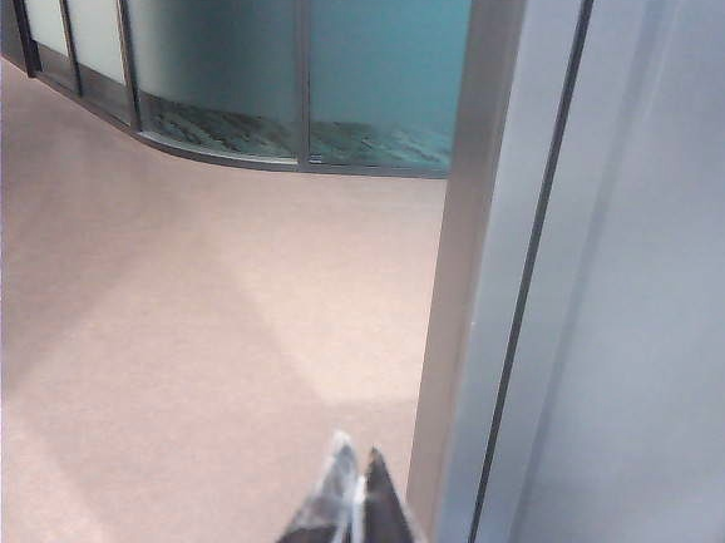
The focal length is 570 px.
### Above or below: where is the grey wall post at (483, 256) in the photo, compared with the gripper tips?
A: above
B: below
A

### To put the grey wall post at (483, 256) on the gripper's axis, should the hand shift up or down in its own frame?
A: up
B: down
B

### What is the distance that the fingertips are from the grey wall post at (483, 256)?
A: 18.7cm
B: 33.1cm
A

